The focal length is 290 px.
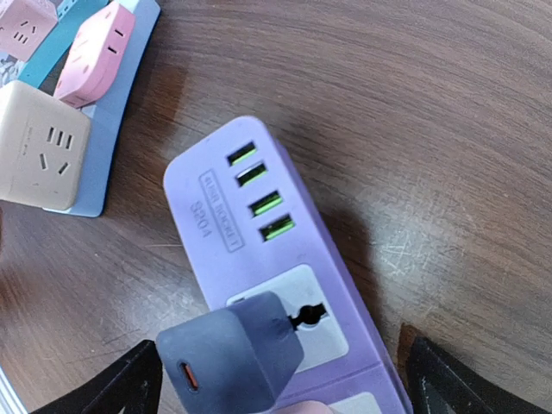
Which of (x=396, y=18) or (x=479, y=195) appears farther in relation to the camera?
(x=396, y=18)

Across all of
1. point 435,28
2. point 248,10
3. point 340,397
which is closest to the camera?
point 340,397

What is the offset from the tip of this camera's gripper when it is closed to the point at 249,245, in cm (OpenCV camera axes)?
(-1.2, -4.1, 0.8)

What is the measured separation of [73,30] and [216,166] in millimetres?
280

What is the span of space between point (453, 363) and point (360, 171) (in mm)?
86

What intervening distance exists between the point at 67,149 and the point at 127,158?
43 millimetres

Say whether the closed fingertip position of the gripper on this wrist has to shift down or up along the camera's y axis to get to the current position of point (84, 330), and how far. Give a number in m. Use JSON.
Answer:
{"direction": "down", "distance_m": 0.031}

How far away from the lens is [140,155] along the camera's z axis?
0.162 meters

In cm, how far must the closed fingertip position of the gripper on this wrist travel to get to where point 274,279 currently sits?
3.0

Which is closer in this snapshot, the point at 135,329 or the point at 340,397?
the point at 340,397

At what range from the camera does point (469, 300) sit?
0.334 ft

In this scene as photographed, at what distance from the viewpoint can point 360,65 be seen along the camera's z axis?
0.434 ft

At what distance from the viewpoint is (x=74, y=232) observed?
0.170 m

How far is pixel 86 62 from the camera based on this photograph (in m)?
0.127

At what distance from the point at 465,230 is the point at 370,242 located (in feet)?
0.140

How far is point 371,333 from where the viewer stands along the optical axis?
0.289 feet

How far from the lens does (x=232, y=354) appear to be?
0.063m

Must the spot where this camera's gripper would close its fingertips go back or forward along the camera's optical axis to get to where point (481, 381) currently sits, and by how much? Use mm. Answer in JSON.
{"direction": "back", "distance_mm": 36}

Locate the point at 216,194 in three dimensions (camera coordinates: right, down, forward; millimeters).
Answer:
(-24, -4, 107)

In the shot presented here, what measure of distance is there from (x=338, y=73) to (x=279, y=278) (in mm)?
103

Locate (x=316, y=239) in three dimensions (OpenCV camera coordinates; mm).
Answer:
(12, 11, 95)

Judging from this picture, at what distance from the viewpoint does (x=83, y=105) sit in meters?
0.145

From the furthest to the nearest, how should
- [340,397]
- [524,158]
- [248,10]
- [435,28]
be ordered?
[248,10] > [435,28] > [524,158] > [340,397]

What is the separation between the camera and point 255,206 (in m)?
0.103

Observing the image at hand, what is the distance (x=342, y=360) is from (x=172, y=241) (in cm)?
10.3

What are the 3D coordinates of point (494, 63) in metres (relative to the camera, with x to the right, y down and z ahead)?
(0.113, -0.074, 0.112)

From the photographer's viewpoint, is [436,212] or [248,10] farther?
[248,10]
